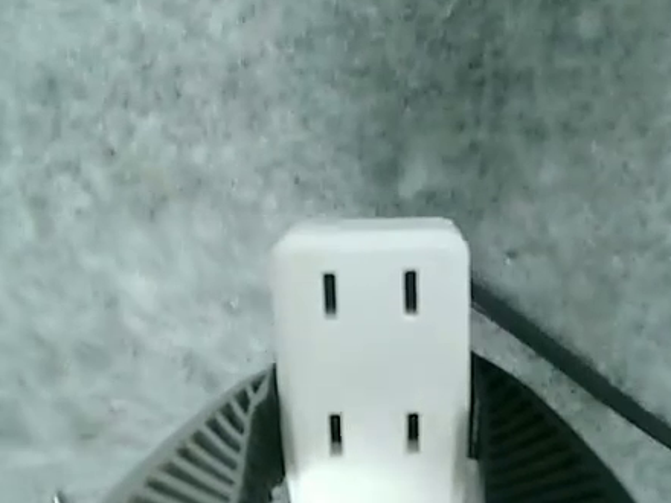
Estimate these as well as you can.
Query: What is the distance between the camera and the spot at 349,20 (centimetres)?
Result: 13.8
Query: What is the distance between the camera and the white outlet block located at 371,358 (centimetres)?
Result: 11.5
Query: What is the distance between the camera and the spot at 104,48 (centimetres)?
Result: 14.3
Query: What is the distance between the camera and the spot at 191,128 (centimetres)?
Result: 15.1
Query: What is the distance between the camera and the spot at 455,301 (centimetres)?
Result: 11.2
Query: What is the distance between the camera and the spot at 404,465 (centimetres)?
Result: 11.9
